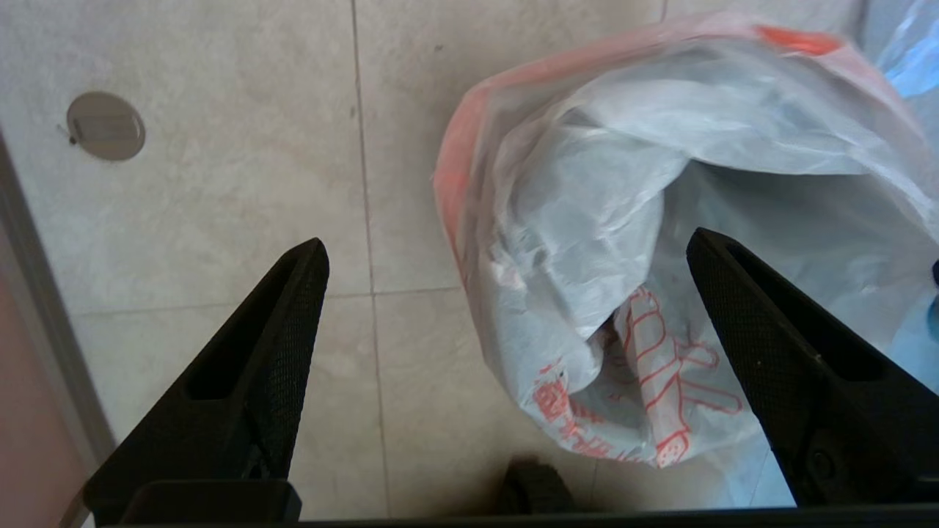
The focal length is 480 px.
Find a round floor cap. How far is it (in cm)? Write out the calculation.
Location: (105, 125)
Endpoints: (91, 155), (120, 97)
Apparent size = √((120 − 91)² + (155 − 97)²) = 65 px
Physical size ≈ 6.1 cm
Distance = focal length × physical size ÷ apparent size = 480 × 6.1 ÷ 65 = 45.0 cm
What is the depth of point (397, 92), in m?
0.463
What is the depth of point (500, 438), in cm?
64.7
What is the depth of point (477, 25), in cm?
45.1
